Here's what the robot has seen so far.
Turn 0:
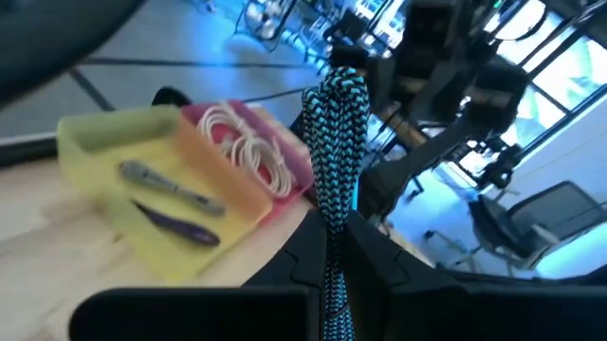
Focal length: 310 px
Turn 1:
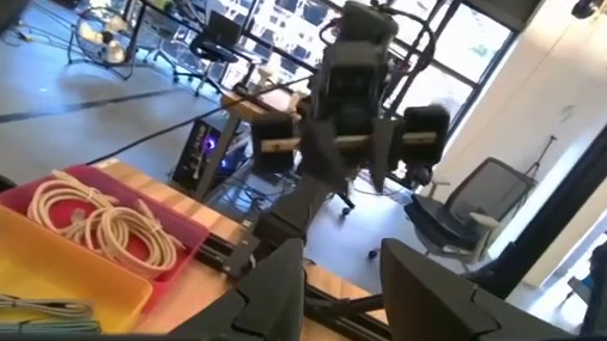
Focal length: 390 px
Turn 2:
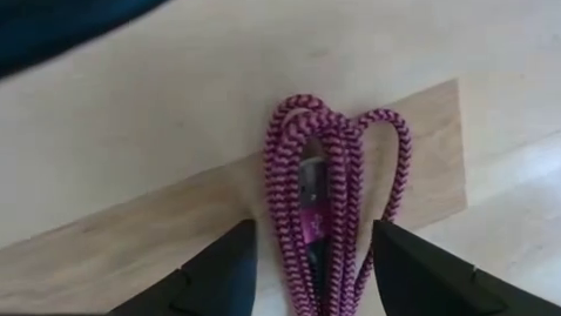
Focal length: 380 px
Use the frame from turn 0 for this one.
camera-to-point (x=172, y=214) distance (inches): 17.8
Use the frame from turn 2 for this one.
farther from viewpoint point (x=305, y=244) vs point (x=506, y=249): point (x=506, y=249)
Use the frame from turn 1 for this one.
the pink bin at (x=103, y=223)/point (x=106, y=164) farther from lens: point (x=106, y=164)
